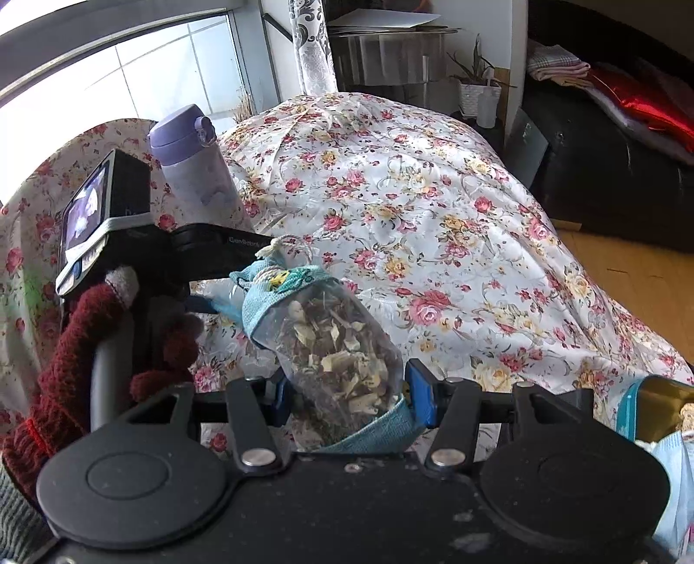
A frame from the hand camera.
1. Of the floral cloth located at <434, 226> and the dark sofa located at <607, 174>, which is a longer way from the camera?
the dark sofa
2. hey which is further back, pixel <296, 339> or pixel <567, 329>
pixel <567, 329>
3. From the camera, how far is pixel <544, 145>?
roughly 719 millimetres
